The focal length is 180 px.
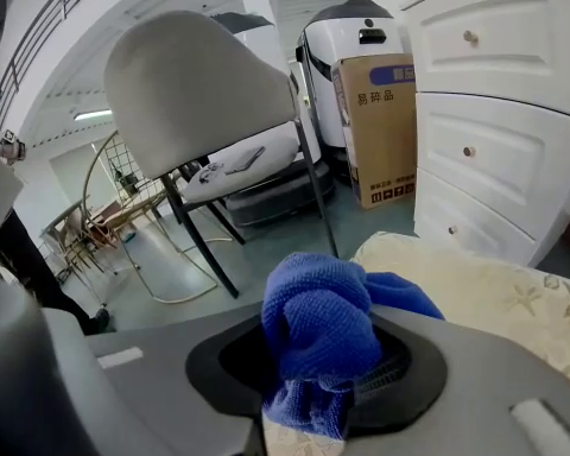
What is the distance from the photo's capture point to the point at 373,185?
2.492 feet

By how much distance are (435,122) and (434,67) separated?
135mm

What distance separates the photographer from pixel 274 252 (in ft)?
2.779

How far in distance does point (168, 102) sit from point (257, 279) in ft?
2.211

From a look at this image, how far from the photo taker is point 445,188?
1.129ft

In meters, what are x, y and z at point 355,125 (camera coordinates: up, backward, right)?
(0.407, -0.602, 0.269)

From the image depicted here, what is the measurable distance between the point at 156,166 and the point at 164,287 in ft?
2.809

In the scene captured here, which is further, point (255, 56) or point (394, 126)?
point (394, 126)

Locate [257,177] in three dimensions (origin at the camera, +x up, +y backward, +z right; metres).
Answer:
(0.138, -0.489, -0.080)

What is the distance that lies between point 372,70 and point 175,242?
1594mm

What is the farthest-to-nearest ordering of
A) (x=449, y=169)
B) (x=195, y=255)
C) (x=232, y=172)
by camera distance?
(x=195, y=255), (x=232, y=172), (x=449, y=169)

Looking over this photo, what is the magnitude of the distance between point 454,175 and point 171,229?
1.888m

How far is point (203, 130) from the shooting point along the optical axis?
0.305 metres

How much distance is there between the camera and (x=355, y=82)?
49.7 cm

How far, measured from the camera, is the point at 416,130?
57.0cm

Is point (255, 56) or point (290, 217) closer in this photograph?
point (255, 56)

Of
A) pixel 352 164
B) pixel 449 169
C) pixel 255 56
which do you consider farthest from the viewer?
pixel 352 164

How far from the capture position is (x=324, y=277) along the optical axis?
70 mm

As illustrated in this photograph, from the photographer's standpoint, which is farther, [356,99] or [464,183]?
[356,99]

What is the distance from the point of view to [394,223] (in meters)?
0.695

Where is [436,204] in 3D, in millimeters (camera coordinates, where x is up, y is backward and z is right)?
(60, -406, 437)

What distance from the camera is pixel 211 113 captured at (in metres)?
0.291

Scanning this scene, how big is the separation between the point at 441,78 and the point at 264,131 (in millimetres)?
413
